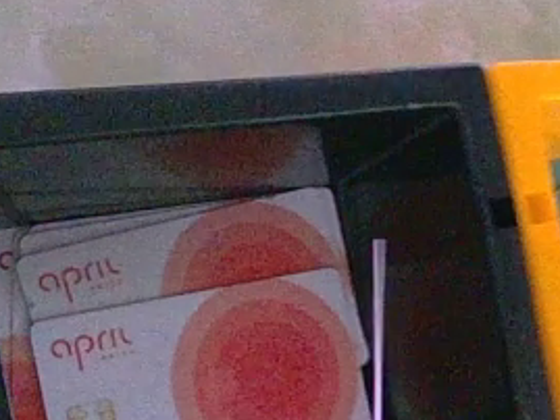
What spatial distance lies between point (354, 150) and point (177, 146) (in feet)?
0.172

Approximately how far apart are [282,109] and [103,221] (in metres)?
0.073

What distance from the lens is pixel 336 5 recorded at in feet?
0.881

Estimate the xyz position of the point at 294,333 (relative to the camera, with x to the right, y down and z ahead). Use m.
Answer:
(0.004, 0.035, 0.227)

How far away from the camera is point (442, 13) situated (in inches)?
11.09

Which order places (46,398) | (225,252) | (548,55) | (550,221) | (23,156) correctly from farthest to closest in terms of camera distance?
(548,55)
(225,252)
(46,398)
(550,221)
(23,156)

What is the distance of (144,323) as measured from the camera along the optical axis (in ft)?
0.705

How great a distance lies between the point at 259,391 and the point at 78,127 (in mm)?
98

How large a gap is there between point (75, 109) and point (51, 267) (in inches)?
2.76

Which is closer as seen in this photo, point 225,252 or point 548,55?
point 225,252

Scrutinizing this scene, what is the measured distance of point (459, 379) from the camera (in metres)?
0.192

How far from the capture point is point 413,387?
8.38 inches

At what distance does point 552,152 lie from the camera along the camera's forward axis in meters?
0.261

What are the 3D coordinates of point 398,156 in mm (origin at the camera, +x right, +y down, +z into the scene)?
(30, -13, 205)

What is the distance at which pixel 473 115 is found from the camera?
181mm

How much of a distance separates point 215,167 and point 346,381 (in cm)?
7.6

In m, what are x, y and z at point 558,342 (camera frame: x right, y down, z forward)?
(0.062, 0.029, 0.175)

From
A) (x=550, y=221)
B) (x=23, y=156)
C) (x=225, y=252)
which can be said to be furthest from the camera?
(x=225, y=252)

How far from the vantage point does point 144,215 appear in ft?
0.730

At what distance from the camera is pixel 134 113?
0.156 metres

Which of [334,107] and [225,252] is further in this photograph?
[225,252]
